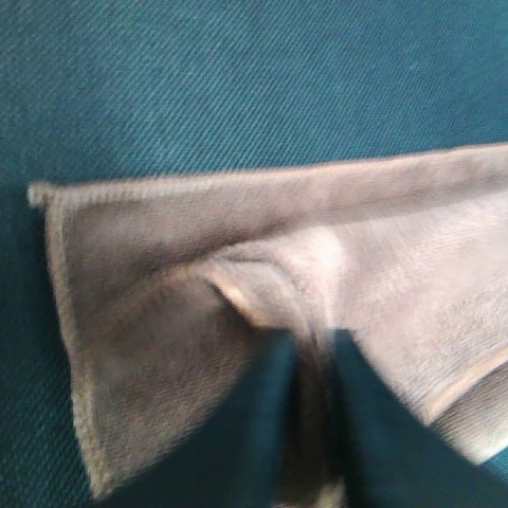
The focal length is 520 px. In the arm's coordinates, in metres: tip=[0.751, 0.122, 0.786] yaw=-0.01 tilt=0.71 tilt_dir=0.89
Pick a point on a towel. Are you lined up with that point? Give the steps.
Towel: pixel (482, 270)
Where the gripper would land if lowered straight down: (209, 352)
Error right in the image ≈ 0.120 m
Error up in the image ≈ 0.034 m
Image right, in the arm's axes = (cos(yaw), sin(yaw)) = (cos(-0.01), sin(-0.01)) = (1.000, -0.010)
Image up, in the arm's axes = (-sin(yaw), cos(yaw)) = (0.010, 1.000)
Move = error right × image right + error up × image up = 0.120 × (1.000, -0.010) + 0.034 × (0.010, 1.000) = (0.120, 0.033) m
Goal = tip + move = (0.751, 0.122) + (0.120, 0.033) = (0.871, 0.155) m
Distance to move = √(0.120² + 0.033²) = 0.124 m
Lined up (within 0.02 m)? 0.124 ≥ 0.02, so no
